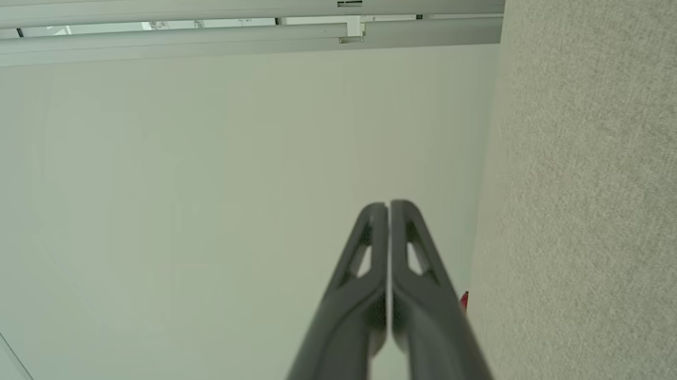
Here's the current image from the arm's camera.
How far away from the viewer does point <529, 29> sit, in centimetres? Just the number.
30.6
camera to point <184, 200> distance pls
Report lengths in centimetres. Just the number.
82.1
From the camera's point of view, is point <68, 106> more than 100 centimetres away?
no
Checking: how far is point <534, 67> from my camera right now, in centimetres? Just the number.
29.5
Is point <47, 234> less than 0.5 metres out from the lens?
no
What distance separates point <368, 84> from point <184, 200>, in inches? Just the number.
14.6
